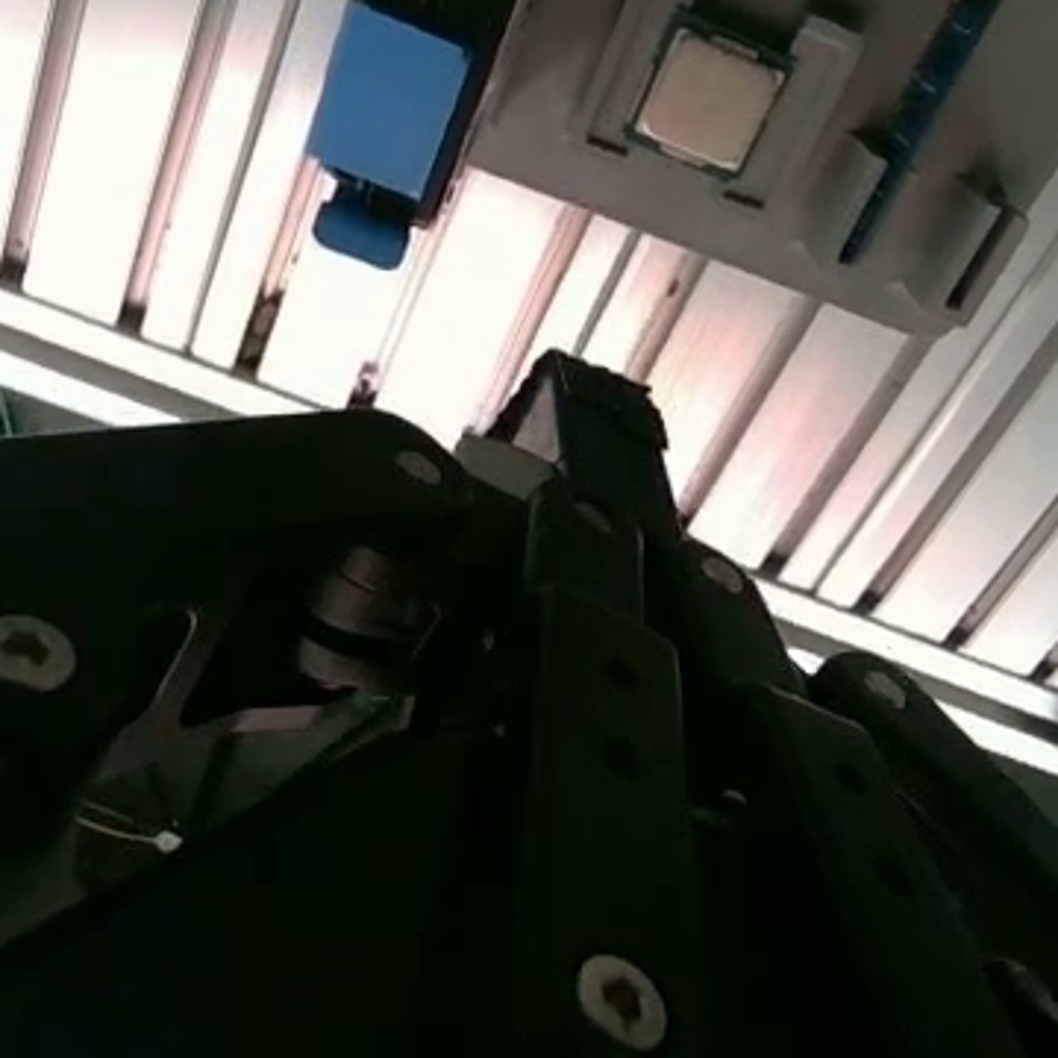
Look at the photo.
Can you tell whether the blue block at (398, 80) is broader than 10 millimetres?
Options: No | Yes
Yes
